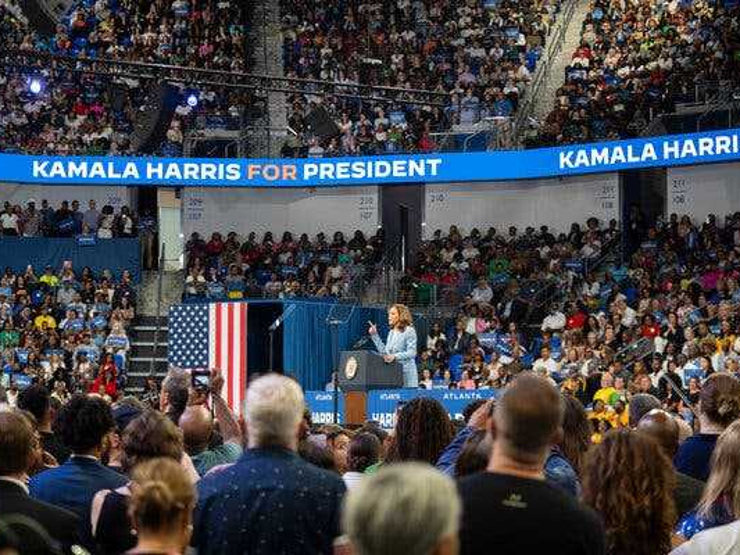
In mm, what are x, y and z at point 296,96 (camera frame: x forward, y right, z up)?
(34330, -1617, 3981)

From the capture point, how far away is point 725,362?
66.6ft

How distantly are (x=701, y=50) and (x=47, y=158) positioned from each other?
42.8 ft

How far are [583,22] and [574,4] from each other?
3.11ft

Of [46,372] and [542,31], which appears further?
[542,31]

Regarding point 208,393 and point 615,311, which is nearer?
point 208,393

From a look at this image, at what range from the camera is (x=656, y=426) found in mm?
6676

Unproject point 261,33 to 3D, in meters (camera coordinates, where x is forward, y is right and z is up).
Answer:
(35.95, -2.49, 5.61)

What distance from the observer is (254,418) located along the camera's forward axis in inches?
200

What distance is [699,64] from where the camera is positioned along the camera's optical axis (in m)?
29.4

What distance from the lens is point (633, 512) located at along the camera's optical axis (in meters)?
5.15

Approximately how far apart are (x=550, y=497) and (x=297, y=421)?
1045mm

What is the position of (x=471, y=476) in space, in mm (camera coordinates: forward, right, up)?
(4503, 292, -574)

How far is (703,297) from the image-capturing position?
24127 mm

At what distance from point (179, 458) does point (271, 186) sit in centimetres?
2737

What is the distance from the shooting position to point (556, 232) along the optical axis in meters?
33.0

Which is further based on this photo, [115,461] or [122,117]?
[122,117]

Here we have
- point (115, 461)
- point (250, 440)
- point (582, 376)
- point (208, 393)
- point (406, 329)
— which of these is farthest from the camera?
point (582, 376)

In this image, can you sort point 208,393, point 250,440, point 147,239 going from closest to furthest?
1. point 250,440
2. point 208,393
3. point 147,239

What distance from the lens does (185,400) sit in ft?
25.6

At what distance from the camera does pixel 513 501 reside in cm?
439

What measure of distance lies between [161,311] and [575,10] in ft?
38.2

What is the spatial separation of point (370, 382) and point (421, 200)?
51.5 ft
